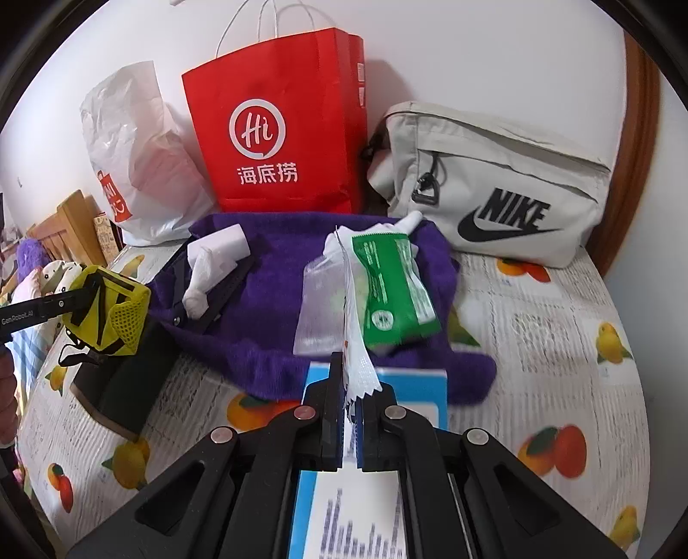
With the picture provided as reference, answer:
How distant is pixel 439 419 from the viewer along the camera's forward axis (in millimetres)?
134

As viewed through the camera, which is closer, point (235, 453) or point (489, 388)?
point (235, 453)

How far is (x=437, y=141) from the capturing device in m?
0.255

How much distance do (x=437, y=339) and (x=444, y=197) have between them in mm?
173

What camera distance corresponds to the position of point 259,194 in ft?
1.142

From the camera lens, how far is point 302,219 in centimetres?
34.0

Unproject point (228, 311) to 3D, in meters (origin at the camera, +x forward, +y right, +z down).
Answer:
(0.268, -0.133, 0.020)

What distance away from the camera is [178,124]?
0.373 m

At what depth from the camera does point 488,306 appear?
262 mm

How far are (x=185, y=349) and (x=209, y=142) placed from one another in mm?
286

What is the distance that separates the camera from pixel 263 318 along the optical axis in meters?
0.260

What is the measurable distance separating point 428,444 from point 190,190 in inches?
17.90

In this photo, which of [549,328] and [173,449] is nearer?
[173,449]

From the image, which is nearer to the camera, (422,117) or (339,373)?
(339,373)

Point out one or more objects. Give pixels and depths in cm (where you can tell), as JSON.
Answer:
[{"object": "green packet", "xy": [396, 293], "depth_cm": 20.3}, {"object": "beige Nike bag", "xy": [495, 189], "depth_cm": 25.3}, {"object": "clear sachet", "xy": [320, 301]}, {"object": "dark box", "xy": [125, 387]}, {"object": "thin white wrapper", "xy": [359, 357], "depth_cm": 10.6}, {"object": "purple towel", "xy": [275, 293], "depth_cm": 28.5}]

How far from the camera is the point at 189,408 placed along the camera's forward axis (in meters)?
0.198

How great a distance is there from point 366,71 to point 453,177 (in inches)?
8.76

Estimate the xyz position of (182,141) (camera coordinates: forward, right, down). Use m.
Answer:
(0.396, -0.341, -0.308)
